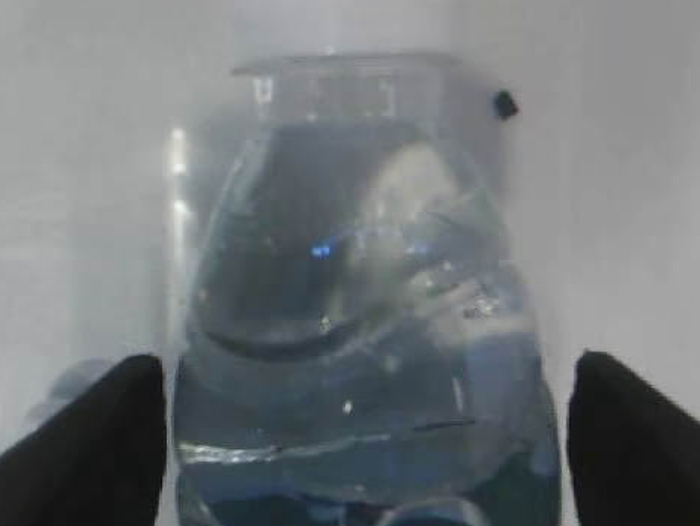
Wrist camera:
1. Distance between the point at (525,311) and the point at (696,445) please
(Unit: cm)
6.0
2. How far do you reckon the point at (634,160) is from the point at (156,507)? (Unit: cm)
10.6
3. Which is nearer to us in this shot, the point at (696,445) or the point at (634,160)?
point at (696,445)
